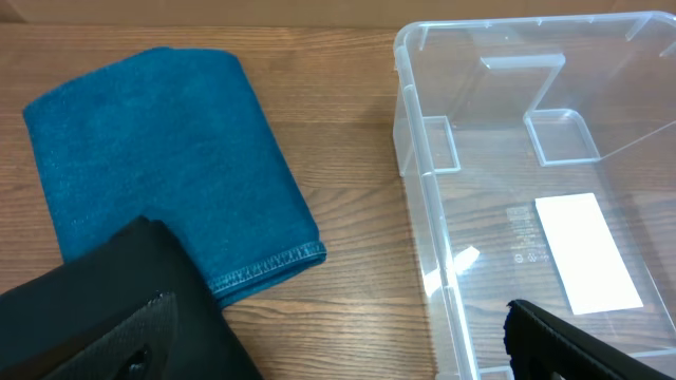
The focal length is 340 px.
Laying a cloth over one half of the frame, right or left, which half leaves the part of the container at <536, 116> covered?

right

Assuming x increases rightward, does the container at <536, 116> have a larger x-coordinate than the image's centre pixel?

yes

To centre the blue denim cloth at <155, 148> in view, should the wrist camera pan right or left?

left

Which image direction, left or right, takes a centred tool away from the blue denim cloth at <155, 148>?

right

